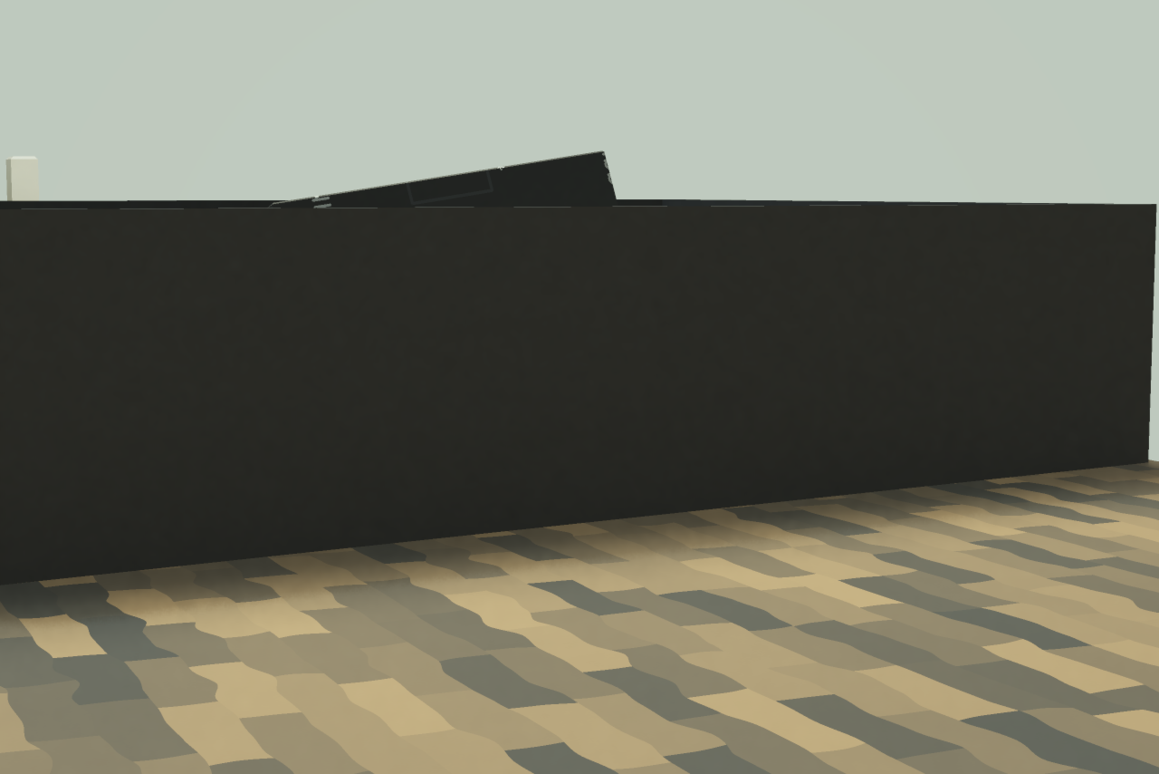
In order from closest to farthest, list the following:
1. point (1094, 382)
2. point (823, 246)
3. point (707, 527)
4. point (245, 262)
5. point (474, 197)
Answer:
point (245, 262) < point (707, 527) < point (823, 246) < point (1094, 382) < point (474, 197)

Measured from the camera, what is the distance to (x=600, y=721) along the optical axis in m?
0.457

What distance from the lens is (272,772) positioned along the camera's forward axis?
1.367 feet

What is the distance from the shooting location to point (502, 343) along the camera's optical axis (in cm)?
70.2

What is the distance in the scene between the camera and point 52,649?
0.528m

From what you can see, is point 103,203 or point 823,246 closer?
point 823,246

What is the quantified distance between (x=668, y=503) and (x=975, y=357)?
16.8cm

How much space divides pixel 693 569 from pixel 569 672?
142 millimetres

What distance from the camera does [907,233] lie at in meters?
0.801

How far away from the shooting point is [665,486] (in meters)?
0.747

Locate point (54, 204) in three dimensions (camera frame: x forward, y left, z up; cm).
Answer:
(100.3, 27.6, 9.6)

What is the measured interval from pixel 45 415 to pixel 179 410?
0.148 ft

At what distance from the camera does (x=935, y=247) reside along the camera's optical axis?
81.0 centimetres

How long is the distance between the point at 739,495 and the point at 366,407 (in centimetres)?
17.0

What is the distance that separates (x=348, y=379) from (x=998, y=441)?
1.035 ft

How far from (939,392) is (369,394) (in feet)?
0.883

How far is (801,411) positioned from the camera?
2.557 ft

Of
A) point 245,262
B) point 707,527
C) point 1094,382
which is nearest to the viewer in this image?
point 245,262

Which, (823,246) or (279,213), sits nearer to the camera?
(279,213)

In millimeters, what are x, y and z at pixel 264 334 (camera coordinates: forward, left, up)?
(653, 108, 18)

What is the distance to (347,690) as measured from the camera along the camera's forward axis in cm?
48.5

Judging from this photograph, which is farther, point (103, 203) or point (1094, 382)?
point (103, 203)

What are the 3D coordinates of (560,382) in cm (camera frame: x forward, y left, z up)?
(71.7, 0.7, 0.2)
